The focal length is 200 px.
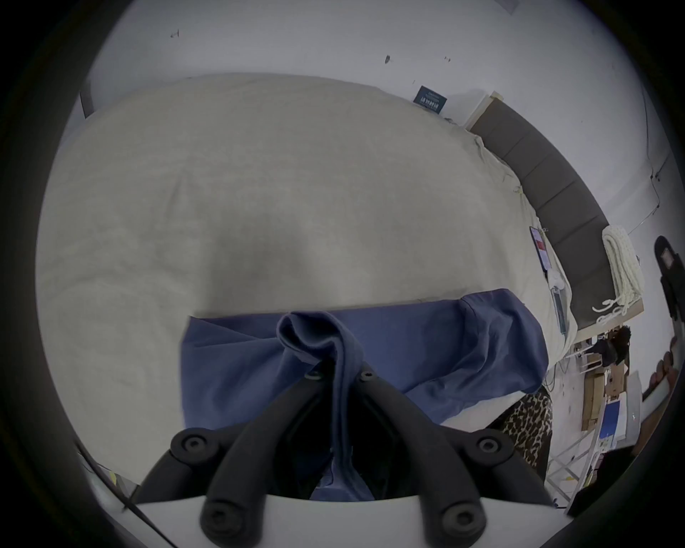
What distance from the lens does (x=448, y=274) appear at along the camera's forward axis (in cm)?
27.4

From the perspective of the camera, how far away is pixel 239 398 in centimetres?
13.8

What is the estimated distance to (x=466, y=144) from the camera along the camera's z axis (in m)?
0.611

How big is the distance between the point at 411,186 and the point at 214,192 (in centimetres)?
31.7

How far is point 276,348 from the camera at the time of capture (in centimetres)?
16.3

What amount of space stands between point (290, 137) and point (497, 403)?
1.902 feet

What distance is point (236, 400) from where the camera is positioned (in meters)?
0.136

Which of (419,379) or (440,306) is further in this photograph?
(440,306)

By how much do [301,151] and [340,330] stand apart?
0.966ft

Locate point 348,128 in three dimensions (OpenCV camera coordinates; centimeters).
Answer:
(1.1, -31.0, 35.8)

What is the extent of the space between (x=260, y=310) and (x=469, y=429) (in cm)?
32.7

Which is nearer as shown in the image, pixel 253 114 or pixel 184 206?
pixel 184 206

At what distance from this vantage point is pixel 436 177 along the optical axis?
380 mm

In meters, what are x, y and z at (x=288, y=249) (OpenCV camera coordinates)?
(-0.059, -0.027, 0.211)

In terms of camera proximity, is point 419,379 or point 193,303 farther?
point 419,379

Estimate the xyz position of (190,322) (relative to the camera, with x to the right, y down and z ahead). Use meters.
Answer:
(-0.139, 0.044, 0.147)

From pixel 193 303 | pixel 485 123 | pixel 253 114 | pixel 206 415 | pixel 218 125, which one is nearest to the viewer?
pixel 206 415

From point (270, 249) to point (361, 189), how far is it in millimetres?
165

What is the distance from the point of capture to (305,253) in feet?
0.708

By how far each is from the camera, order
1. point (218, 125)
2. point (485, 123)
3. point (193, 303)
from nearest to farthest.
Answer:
point (193, 303) < point (218, 125) < point (485, 123)

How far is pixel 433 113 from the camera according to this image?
0.753 m

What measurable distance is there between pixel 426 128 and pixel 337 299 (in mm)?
689

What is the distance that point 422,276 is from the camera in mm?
255
